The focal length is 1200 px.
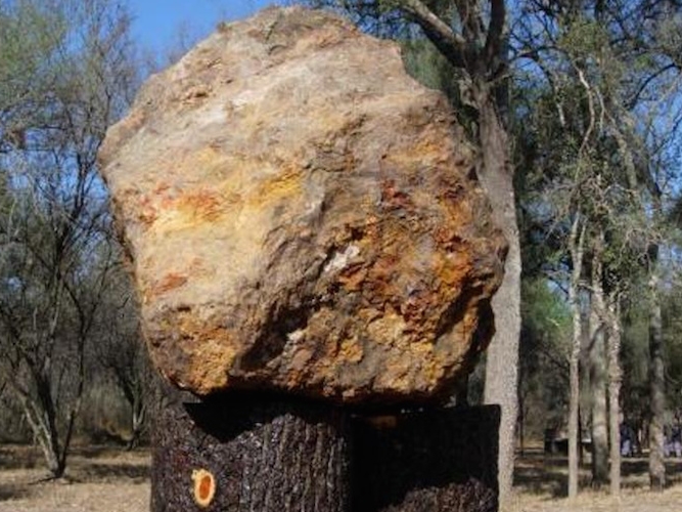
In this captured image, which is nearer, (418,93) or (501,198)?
(418,93)

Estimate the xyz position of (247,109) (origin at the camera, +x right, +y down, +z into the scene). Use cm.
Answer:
(-38, -59, 484)

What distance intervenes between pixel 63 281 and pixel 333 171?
59.8 ft

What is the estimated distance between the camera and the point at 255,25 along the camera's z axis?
5277mm

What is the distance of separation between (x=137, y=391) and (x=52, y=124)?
19.9m

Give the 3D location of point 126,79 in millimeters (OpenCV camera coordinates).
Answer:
(-3756, -3087, 20880)

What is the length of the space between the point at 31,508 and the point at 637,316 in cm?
2164

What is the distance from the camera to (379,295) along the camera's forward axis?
4594 mm

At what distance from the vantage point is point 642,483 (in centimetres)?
2315

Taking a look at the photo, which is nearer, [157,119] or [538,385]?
[157,119]

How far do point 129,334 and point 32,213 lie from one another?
14442 millimetres

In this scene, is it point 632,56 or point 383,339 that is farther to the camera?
point 632,56

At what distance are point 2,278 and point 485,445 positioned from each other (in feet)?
60.1

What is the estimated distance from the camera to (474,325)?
485 centimetres

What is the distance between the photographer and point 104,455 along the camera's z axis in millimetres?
33169

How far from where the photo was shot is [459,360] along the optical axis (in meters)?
4.78

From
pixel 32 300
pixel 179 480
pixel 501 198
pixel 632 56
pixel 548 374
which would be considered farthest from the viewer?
pixel 548 374

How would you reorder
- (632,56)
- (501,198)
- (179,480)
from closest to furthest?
1. (179,480)
2. (501,198)
3. (632,56)

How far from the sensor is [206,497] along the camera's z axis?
14.9 feet

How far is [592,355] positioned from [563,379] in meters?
24.1

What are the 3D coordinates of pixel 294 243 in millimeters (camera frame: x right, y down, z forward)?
(-171, -47, 4450)

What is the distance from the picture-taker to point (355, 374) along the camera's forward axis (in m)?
4.55

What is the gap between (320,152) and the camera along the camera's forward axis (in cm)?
462
